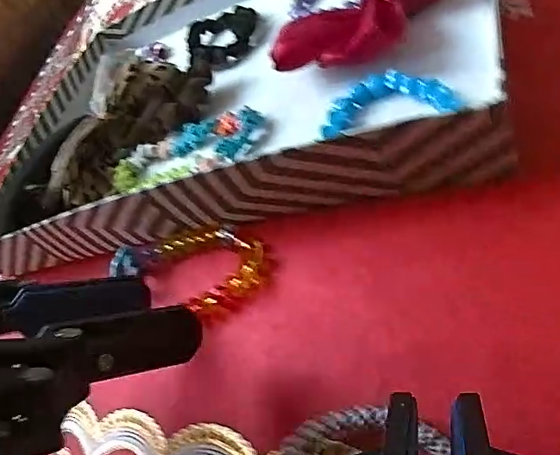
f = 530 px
Question: From where the camera is, is the spot at column 152, row 243 the more distant one compared to the spot at column 312, row 249? Yes or no?
Answer: yes

Question: From where the camera is, is the spot at column 126, row 183 the more distant one compared to the spot at column 559, row 329? Yes or no?
Answer: yes

Question: From where the camera is, is the spot at column 462, row 154 the more distant one compared to the spot at column 41, row 148? Yes or no?
Answer: no

Question: If you measured straight from the spot at column 312, row 249 to the spot at column 559, row 329 with a ruler, what would you get?
Answer: around 3.8 inches

Question: Estimate depth: the spot at column 99, row 159.
Answer: around 12.6 inches

Question: How far is it from the spot at column 152, row 243 over to the spot at column 99, row 159?
Answer: around 3.9 inches

Question: Tell me how far it is between the spot at column 41, row 148 and the spot at column 462, row 154.
Answer: around 10.6 inches

